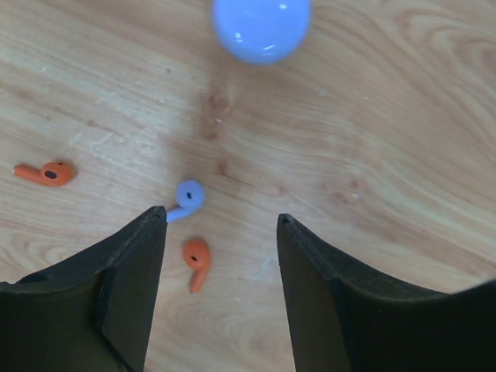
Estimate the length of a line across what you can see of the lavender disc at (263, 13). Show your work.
Real size ~ 4.7 cm
Edges: (212, 13), (310, 13)
Size in pixels = 310 - 212 = 98 px
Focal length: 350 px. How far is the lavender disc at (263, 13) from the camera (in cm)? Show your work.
Distance = focal length * real size / size in pixels = 350 * 4.7 / 98 = 16.8 cm
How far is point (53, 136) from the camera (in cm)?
18.8
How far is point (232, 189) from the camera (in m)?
0.199
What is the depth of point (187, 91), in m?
0.187
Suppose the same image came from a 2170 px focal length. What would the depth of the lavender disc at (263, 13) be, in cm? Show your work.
Distance = focal length * real size / size in pixels = 2170 * 4.7 / 98 = 104.1 cm
